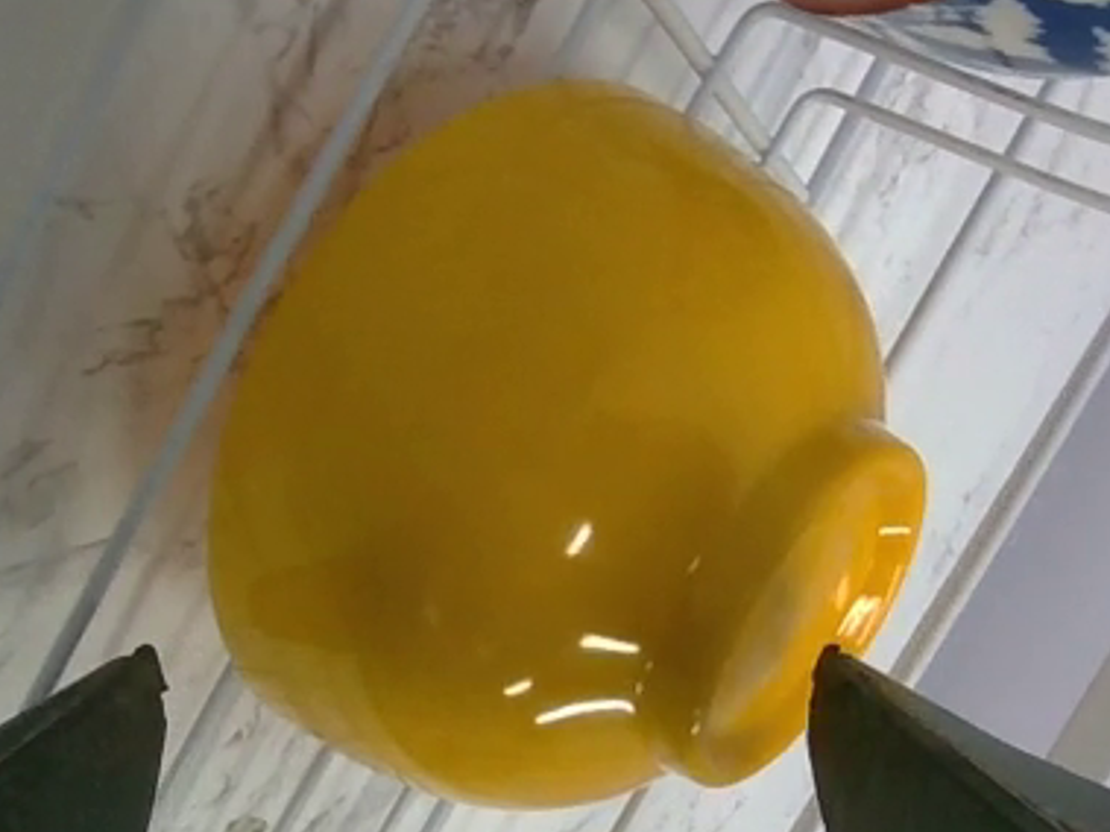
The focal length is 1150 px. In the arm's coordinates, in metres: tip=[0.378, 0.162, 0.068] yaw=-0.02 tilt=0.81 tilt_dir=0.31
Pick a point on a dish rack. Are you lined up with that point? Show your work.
Dish rack: at (789, 86)
Going straight down, the gripper lands at: (480, 680)
Offset right in the picture ≈ 0.142 m
Offset up in the picture ≈ 0.038 m
Picture right, in the arm's axes = (cos(yaw), sin(yaw)) = (cos(-0.02), sin(-0.02)) = (1.000, -0.020)
Picture up, in the arm's axes = (-sin(yaw), cos(yaw)) = (0.020, 1.000)
Move = offset right × picture right + offset up × picture up = 0.142 × (1.000, -0.020) + 0.038 × (0.020, 1.000) = (0.143, 0.035) m
Target = tip + move = (0.378, 0.162) + (0.143, 0.035) = (0.521, 0.197) m
Length of the move = √(0.143² + 0.035²) = 0.147 m
Lined up (within 0.02 m)? 0.147 ≥ 0.02, so no
